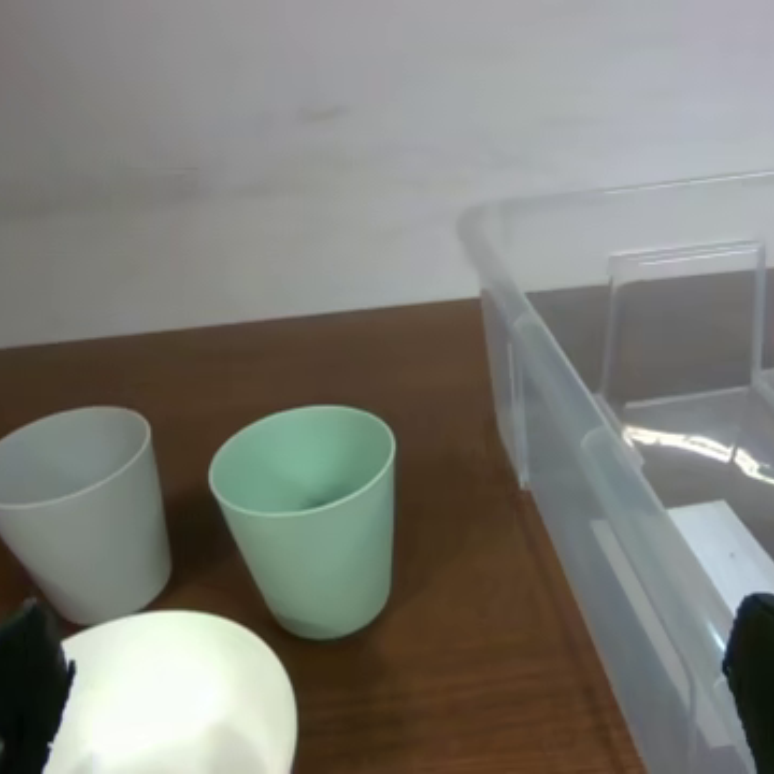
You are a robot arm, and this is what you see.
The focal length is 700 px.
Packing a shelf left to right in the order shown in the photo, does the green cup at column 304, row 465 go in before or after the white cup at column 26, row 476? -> after
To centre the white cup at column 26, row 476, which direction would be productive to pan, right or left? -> left
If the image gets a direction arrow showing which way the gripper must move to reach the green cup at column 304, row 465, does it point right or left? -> left
